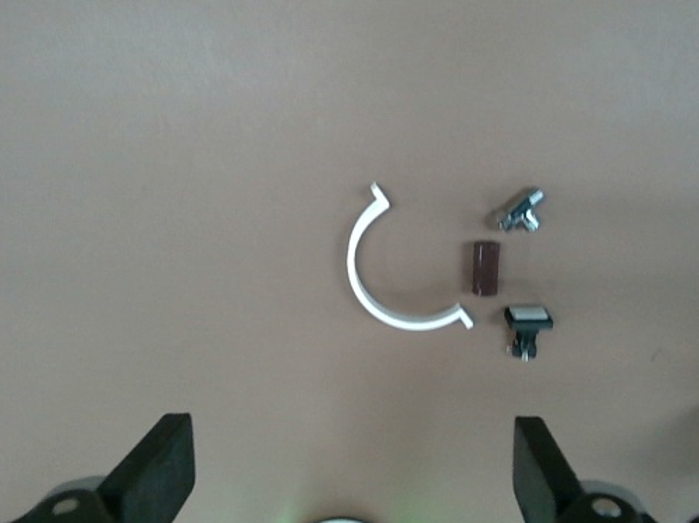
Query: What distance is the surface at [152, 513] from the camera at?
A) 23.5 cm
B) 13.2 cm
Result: B) 13.2 cm
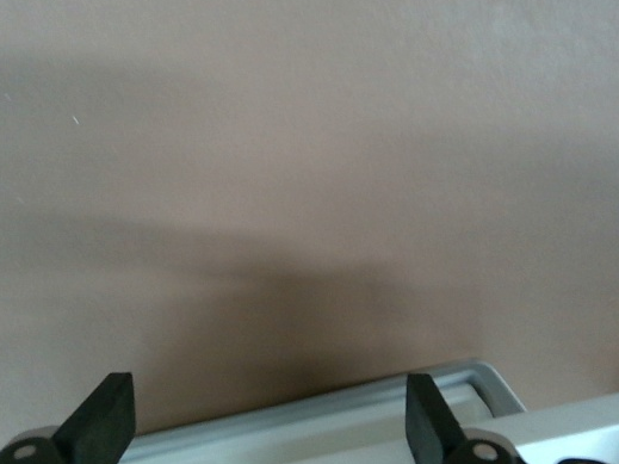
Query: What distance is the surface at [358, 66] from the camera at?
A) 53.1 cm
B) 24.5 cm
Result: B) 24.5 cm
